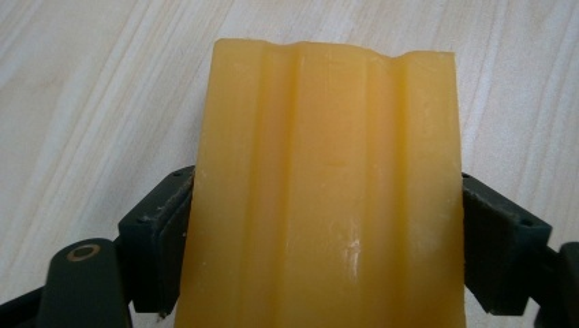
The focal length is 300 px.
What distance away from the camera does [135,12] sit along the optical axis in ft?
0.41

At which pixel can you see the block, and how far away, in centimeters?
(328, 198), 6.8 centimeters

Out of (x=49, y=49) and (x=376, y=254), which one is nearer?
(x=376, y=254)

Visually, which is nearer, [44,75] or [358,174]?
[358,174]

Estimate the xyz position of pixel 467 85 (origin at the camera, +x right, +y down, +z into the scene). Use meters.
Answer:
(0.071, -0.031, 0.117)

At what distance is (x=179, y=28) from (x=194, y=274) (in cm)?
10.2

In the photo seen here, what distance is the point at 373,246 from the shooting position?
0.219 feet

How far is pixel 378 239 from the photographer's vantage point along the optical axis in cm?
6.7

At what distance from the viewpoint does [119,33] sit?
12.3 centimetres

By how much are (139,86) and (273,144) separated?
0.08 m

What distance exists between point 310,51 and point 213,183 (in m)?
0.05

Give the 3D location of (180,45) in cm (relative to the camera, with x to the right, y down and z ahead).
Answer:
(-4.5, -4.9, 12.2)

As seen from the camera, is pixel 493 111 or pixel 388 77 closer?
pixel 388 77

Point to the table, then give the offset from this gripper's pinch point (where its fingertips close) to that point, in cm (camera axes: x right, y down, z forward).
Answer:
[82, 103], offset (-9.3, -3.2, 0.4)

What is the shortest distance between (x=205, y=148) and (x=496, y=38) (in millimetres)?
125

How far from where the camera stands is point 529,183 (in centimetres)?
10.9

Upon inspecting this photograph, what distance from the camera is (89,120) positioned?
0.12 metres

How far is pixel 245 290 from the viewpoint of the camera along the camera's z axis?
0.07 metres

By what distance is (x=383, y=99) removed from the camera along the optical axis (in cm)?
8.5
